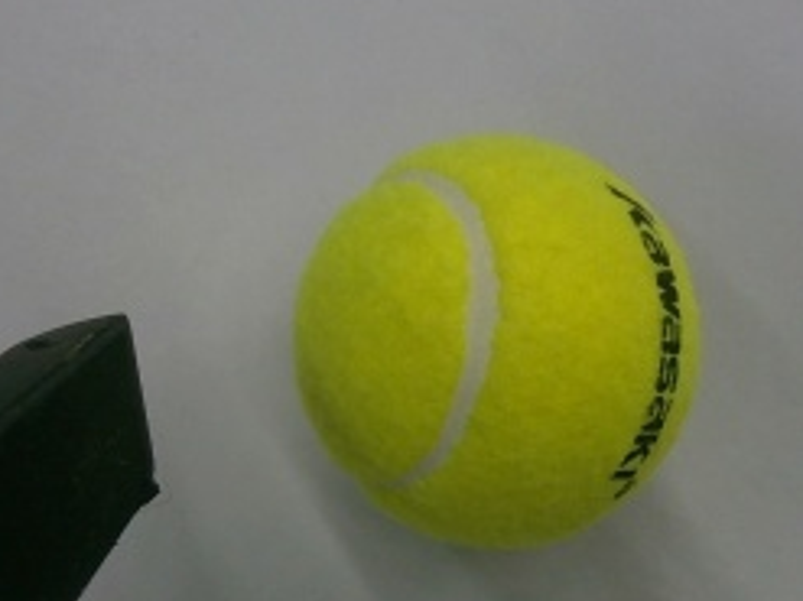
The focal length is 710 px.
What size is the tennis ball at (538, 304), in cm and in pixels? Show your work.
Physical size ≈ 6.0 cm
Edge pixels: (353, 473), (649, 204)
Size in pixels = √((649 − 353)² + (473 − 204)²) = 400 px
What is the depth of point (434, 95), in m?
0.175
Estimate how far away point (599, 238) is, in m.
0.096
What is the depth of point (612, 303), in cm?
9.3
